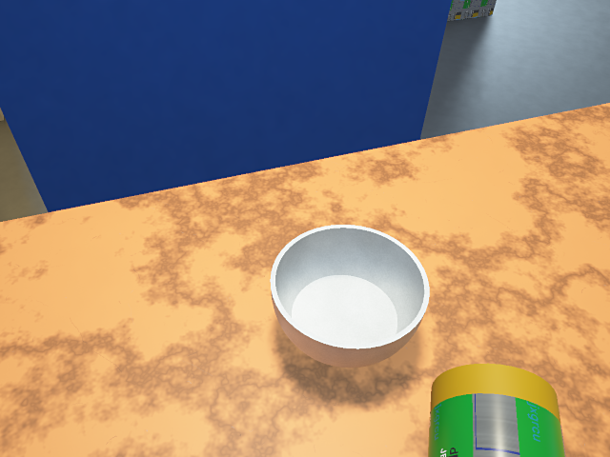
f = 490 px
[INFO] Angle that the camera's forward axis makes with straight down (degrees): 45 deg
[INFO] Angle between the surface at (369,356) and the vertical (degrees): 6 deg
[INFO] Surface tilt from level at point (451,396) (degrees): 54 deg
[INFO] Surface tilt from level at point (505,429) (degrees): 8 deg
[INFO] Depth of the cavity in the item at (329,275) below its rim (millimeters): 35mm
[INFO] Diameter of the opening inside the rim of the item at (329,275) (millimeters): 84mm
